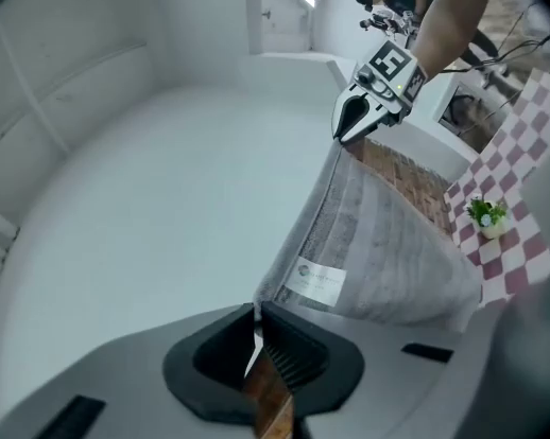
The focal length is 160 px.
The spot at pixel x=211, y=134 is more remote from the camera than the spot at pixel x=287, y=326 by 49.7cm.
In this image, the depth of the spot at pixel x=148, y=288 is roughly 26.7cm.
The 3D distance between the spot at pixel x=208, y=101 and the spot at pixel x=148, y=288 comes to 101.5cm.
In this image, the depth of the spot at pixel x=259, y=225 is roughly 37.0cm.
